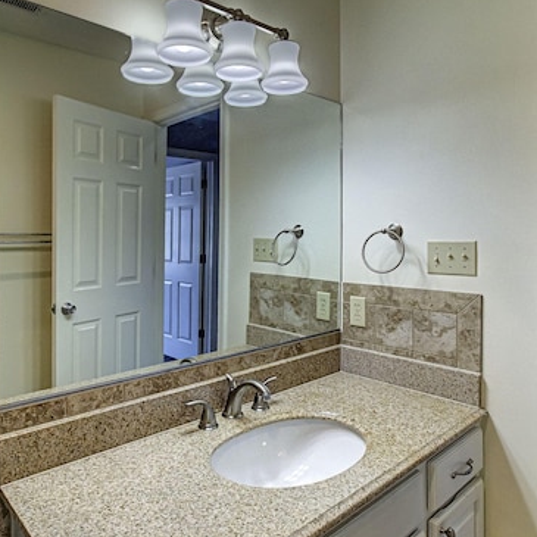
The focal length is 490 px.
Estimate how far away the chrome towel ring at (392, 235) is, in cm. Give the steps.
Edges: (388, 224), (388, 274)
True size ≈ 16.9 cm
Apparent size = 274 - 224 = 50 px
Depth = focal length · true size / apparent size = 490 · 16.9 / 50 = 165.6 cm
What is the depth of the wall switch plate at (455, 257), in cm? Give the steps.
Edges: (426, 258), (477, 258)
True size ≈ 15.9 cm
Apparent size = 477 - 426 = 51 px
Depth = focal length · true size / apparent size = 490 · 15.9 / 51 = 152.8 cm
